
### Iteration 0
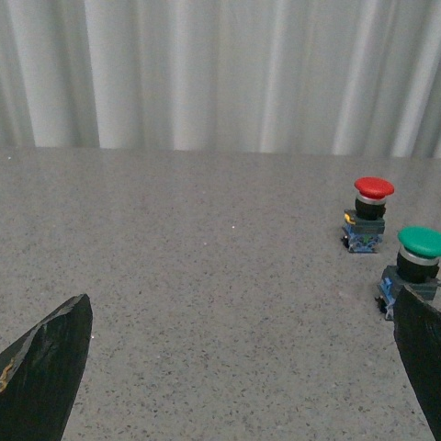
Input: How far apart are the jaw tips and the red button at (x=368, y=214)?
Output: ~32.0 cm
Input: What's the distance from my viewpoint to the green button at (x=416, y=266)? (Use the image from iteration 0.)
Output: ~28.3 cm

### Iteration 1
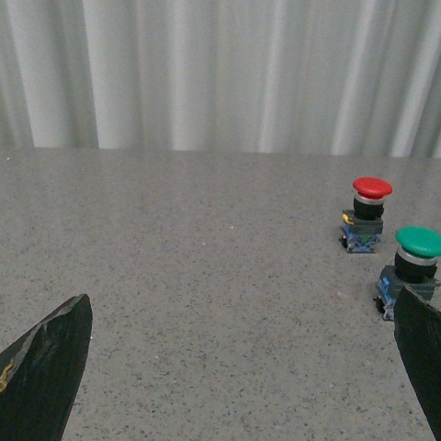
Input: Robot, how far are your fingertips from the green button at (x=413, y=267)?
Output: ~24.0 cm
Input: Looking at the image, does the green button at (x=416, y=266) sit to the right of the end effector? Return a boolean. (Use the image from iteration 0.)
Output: true
